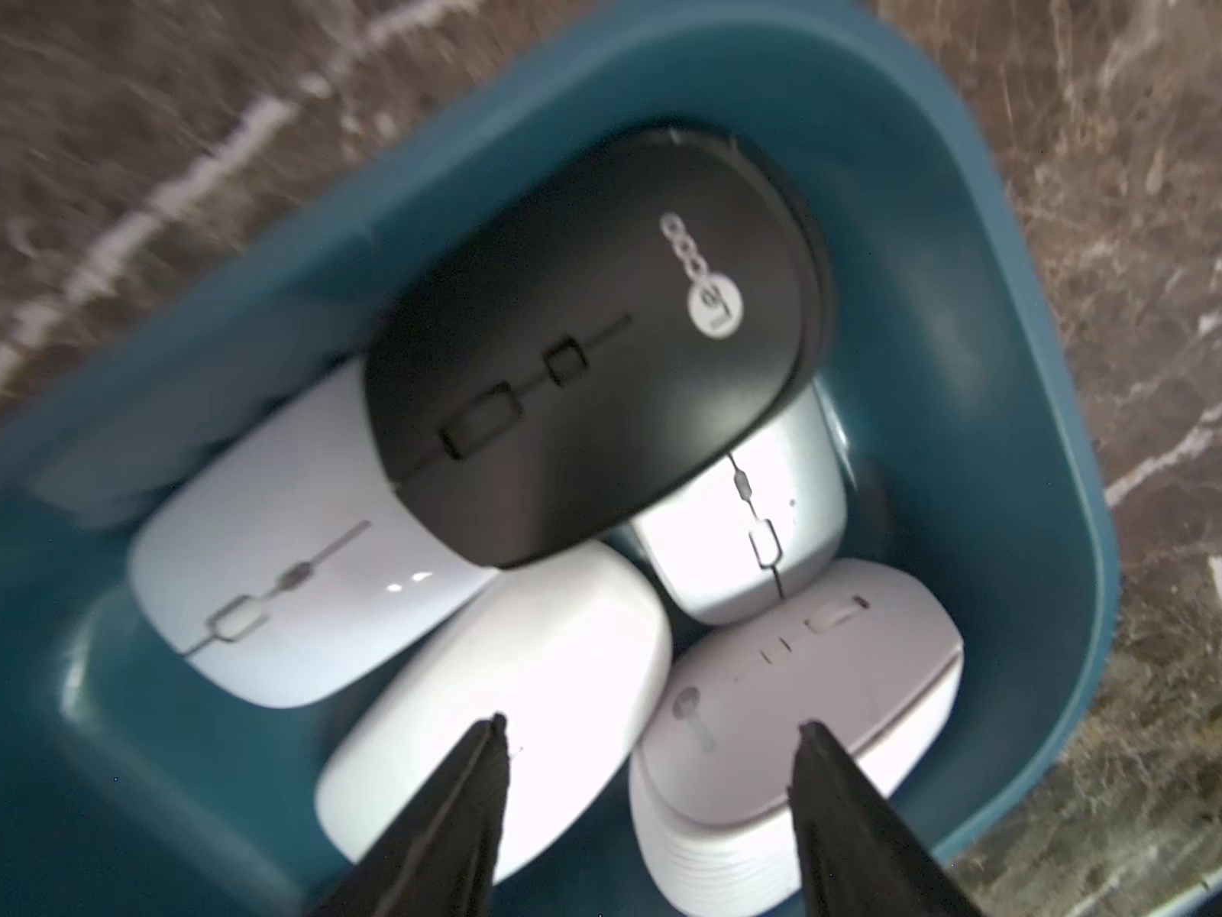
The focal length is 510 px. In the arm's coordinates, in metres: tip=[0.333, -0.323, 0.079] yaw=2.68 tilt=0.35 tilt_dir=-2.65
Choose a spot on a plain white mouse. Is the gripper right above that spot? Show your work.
Plain white mouse: pixel (532, 675)
Spot straight below the gripper: (619, 643)
Gap right in the image ~ -0.021 m
Gap up in the image ~ -0.004 m
Image right, in the arm's axes = (cos(yaw), sin(yaw)) = (cos(2.68), sin(2.68)) = (-0.895, 0.445)
Image up, in the arm's axes = (-sin(yaw), cos(yaw)) = (-0.445, -0.895)
Move = gap right * image right + gap up * image up = -0.021 * (-0.895, 0.445) + (-0.004) * (-0.445, -0.895) = (0.021, -0.006) m
Target = tip + move = (0.333, -0.323) + (0.021, -0.006) = (0.354, -0.329) m
Distance to move = sqrt(0.021**2 + (-0.006)**2) = 0.022 m
Lined up (within 0.02 m)? 0.022 >= 0.02, so no
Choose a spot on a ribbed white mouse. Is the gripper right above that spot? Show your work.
Ribbed white mouse: pixel (845, 659)
Spot straight below the gripper: (619, 643)
Gap right in the image ~ 0.054 m
Gap up in the image ~ -0.002 m
Image right, in the arm's axes = (cos(yaw), sin(yaw)) = (cos(2.68), sin(2.68)) = (-0.895, 0.445)
Image up, in the arm's axes = (-sin(yaw), cos(yaw)) = (-0.445, -0.895)
Move = gap right * image right + gap up * image up = 0.054 * (-0.895, 0.445) + (-0.002) * (-0.445, -0.895) = (-0.047, 0.026) m
Target = tip + move = (0.333, -0.323) + (-0.047, 0.026) = (0.286, -0.297) m
Distance to move = sqrt((-0.047)**2 + 0.026**2) = 0.054 m
Lined up (within 0.02 m)? 0.054 >= 0.02, so no
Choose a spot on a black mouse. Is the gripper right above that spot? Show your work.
Black mouse: pixel (597, 358)
Spot straight below the gripper: (619, 643)
Gap right in the image ~ -0.007 m
Gap up in the image ~ 0.067 m
Image right, in the arm's axes = (cos(yaw), sin(yaw)) = (cos(2.68), sin(2.68)) = (-0.895, 0.445)
Image up, in the arm's axes = (-sin(yaw), cos(yaw)) = (-0.445, -0.895)
Move = gap right * image right + gap up * image up = -0.007 * (-0.895, 0.445) + 0.067 * (-0.445, -0.895) = (-0.024, -0.063) m
Target = tip + move = (0.333, -0.323) + (-0.024, -0.063) = (0.309, -0.386) m
Distance to move = sqrt((-0.024)**2 + (-0.063)**2) = 0.067 m
Lined up (within 0.02 m)? 0.067 >= 0.02, so no
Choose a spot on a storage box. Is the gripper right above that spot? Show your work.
Storage box: pixel (961, 335)
Spot straight below the gripper: (619, 643)
Gap right in the image ~ 0.065 m
Gap up in the image ~ 0.070 m
Image right, in the arm's axes = (cos(yaw), sin(yaw)) = (cos(2.68), sin(2.68)) = (-0.895, 0.445)
Image up, in the arm's axes = (-sin(yaw), cos(yaw)) = (-0.445, -0.895)
Move = gap right * image right + gap up * image up = 0.065 * (-0.895, 0.445) + 0.070 * (-0.445, -0.895) = (-0.089, -0.034) m
Target = tip + move = (0.333, -0.323) + (-0.089, -0.034) = (0.244, -0.357) m
Distance to move = sqrt((-0.089)**2 + (-0.034)**2) = 0.095 m
Lined up (within 0.02 m)? 0.095 >= 0.02, so no
